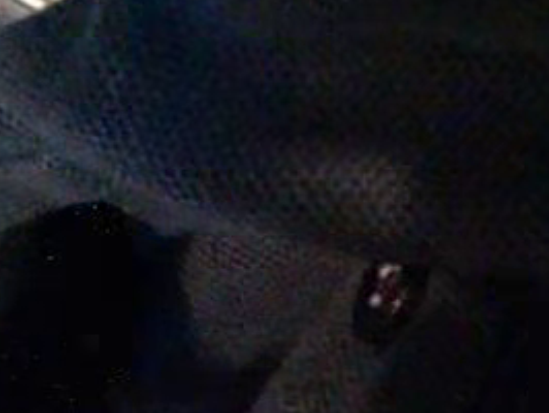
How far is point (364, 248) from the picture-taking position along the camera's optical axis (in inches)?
2.45

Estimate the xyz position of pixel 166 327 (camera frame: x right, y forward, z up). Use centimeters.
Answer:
(-1.1, 8.7, -1.3)

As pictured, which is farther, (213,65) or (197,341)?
(197,341)

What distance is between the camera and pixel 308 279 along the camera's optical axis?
8.1 cm

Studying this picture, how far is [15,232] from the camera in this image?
0.08 m

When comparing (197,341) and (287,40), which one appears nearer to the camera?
(287,40)

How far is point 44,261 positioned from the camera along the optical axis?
0.07 m

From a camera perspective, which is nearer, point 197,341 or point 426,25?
point 426,25

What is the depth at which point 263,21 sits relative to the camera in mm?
59

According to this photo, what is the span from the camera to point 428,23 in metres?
0.06

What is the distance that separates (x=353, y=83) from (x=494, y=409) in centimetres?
3.4

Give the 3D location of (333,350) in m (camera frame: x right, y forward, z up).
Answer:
(0.006, 0.079, -0.014)

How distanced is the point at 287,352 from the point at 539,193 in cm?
3.6

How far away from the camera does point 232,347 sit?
0.09 m

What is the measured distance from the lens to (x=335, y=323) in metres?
0.08

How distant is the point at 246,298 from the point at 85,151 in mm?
26

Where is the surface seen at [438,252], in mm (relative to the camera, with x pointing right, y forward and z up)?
(12, 61, -3)

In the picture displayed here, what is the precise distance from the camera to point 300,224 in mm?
61
